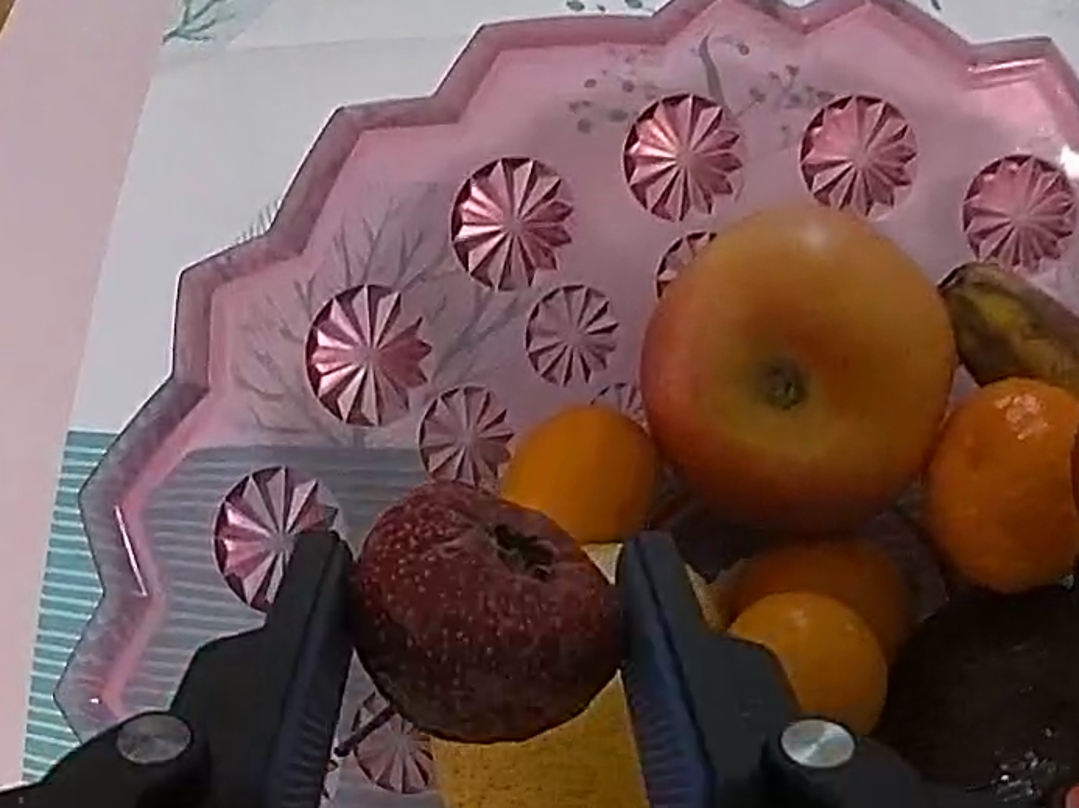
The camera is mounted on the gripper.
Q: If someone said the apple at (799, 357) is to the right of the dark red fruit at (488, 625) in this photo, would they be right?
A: yes
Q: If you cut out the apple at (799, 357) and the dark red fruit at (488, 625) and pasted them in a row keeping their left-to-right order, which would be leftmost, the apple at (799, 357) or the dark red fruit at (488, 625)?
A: the dark red fruit
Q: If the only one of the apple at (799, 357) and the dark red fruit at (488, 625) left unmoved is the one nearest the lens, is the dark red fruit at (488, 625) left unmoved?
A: yes
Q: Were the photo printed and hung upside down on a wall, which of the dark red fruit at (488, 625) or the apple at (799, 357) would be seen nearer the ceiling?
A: the dark red fruit
